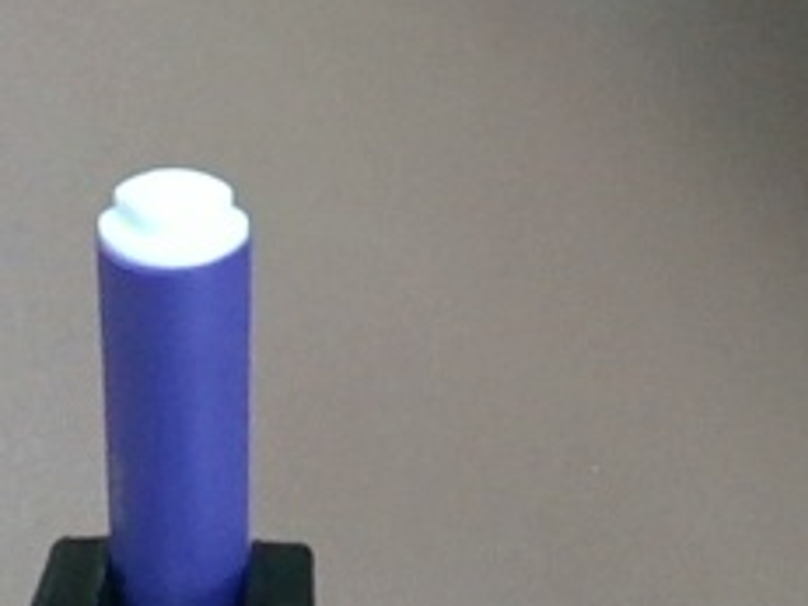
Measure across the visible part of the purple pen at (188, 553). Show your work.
Physical size ≈ 1.5 cm
Edges: (110, 553), (250, 553)
Size in the image = 250 − 110 = 140 px
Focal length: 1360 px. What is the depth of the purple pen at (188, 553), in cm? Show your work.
Depth = focal length × physical size / size in the image = 1360 × 1.5 / 140 = 14.6 cm
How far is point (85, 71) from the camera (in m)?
0.334
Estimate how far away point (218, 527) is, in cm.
14.4
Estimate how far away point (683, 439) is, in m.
0.343
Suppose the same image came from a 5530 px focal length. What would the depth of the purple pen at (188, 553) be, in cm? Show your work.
Depth = focal length × physical size / size in the image = 5530 × 1.5 / 140 = 59.2 cm
